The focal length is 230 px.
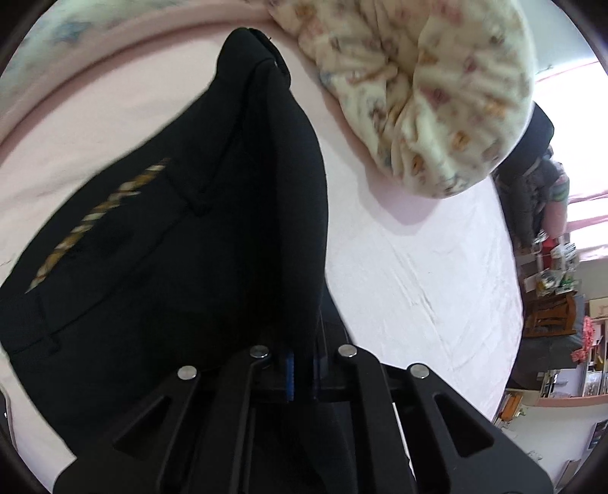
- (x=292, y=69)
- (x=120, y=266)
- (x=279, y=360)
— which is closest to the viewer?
(x=279, y=360)

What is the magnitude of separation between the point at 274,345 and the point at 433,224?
35.6 cm

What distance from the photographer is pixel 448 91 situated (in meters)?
0.175

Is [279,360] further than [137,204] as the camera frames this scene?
No

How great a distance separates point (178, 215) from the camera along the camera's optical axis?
0.511 feet

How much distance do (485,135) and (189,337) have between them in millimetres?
338

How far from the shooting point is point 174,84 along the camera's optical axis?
164 mm

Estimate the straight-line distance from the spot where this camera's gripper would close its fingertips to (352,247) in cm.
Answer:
13.5

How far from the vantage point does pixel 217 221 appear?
0.165 meters

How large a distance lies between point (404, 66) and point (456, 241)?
32.7cm

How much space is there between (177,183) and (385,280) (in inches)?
9.66

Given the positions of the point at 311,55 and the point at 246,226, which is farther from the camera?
the point at 311,55

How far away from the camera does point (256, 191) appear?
16.8 cm

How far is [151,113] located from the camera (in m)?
0.154

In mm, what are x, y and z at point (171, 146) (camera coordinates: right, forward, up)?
(-106, 153, 82)

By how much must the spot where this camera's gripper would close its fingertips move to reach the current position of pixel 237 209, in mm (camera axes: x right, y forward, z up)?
(-48, 37, 64)

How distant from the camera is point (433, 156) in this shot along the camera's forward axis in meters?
0.207

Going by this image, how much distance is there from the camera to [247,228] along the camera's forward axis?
168mm

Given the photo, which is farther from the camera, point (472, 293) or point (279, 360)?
point (472, 293)

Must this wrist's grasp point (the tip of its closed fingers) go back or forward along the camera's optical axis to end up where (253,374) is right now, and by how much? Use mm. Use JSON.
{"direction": "back", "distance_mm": 68}

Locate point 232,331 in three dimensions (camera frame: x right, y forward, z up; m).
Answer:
(-0.051, 0.159, -0.061)

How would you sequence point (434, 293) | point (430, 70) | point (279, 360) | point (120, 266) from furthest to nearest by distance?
point (434, 293) > point (430, 70) > point (120, 266) > point (279, 360)

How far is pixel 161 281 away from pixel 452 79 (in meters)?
0.334

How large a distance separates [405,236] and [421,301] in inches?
4.00

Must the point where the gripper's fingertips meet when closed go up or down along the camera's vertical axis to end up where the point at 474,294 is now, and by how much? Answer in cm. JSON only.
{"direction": "down", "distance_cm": 6.8}

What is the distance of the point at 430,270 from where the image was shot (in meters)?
0.327

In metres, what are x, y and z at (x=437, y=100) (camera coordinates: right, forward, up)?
(0.151, 0.192, 0.166)
